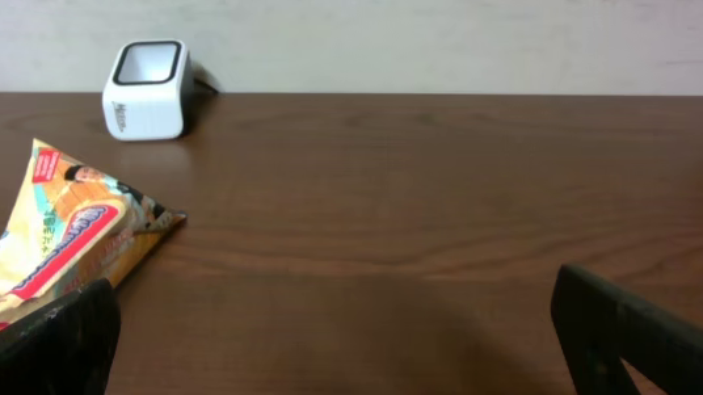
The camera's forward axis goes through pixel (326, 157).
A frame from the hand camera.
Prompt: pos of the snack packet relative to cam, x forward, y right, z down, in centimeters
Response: (28.5, -18.3, 5.9)

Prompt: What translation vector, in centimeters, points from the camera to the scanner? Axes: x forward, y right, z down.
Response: (46.6, -19.7, -7.4)

